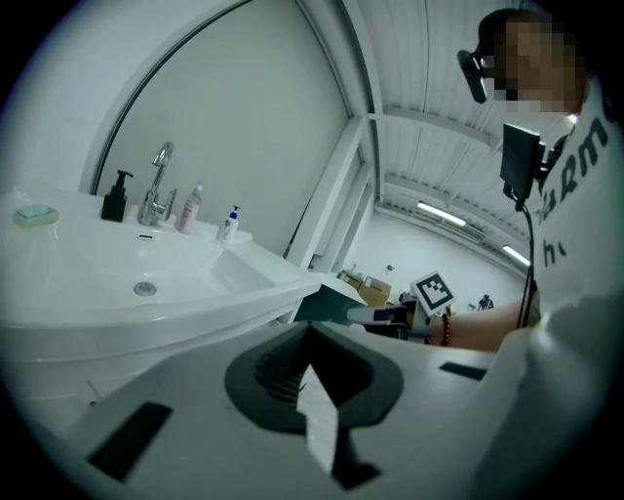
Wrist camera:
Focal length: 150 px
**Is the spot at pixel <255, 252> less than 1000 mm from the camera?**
Yes.

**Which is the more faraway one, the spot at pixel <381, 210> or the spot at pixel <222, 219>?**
The spot at pixel <381, 210>.

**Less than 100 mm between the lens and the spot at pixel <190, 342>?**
No.

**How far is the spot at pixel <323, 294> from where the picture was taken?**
1057 mm.

